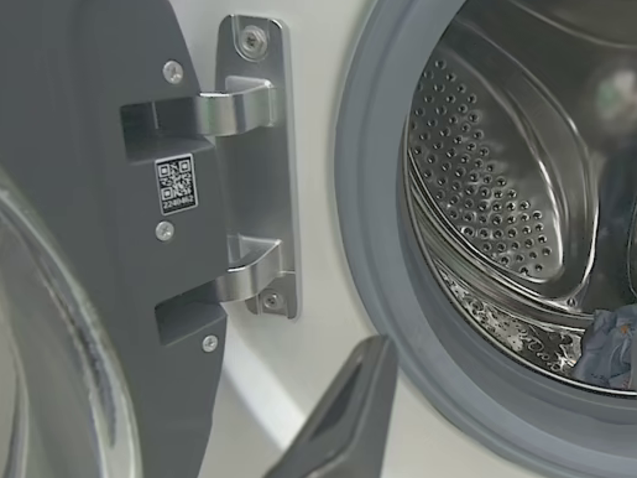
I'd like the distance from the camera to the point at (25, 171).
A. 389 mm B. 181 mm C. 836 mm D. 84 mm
B.

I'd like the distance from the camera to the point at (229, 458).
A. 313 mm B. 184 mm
A.

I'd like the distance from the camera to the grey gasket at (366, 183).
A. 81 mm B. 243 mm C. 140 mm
B.

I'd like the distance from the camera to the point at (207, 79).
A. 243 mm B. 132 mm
A.

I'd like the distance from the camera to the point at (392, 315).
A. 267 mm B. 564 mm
A.

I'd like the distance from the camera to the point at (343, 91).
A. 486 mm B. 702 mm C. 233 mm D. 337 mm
C.

